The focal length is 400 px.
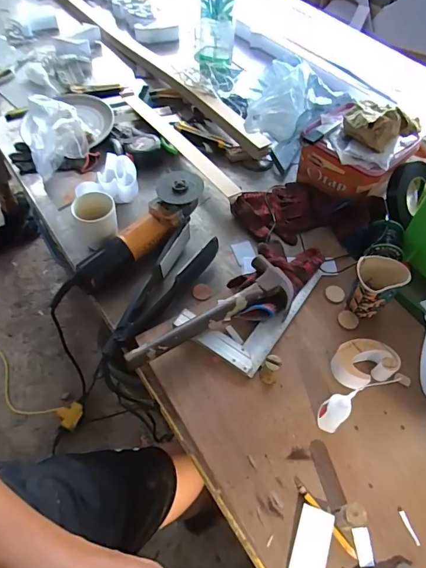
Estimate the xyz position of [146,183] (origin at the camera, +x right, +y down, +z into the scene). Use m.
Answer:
(-0.143, -0.216, 0.855)

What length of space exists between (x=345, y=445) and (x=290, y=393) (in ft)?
0.328

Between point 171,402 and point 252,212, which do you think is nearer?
point 171,402

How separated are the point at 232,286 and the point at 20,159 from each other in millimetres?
550

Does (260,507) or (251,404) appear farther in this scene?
(251,404)

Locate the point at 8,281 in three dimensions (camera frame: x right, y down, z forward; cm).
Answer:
(-78.7, -1.2, 154.9)

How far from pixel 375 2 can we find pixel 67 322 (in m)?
2.071

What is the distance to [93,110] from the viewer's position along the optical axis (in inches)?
36.56

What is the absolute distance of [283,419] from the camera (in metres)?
0.575

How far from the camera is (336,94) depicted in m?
0.807

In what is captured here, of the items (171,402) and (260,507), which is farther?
(171,402)

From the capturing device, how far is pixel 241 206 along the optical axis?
0.806 meters

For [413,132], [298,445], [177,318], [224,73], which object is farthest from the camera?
[224,73]

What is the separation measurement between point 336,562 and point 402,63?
1531mm

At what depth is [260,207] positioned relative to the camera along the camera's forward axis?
821 millimetres

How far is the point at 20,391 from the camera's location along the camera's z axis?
1318mm

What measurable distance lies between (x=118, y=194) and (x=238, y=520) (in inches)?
22.64

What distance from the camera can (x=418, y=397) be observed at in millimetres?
603

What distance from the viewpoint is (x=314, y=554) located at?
480 mm

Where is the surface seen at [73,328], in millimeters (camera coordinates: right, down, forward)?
(-502, 160, 1452)

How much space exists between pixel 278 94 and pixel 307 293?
363 millimetres

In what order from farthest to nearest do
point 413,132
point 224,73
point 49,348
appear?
point 49,348
point 224,73
point 413,132

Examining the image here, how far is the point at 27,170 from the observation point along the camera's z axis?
2.840ft
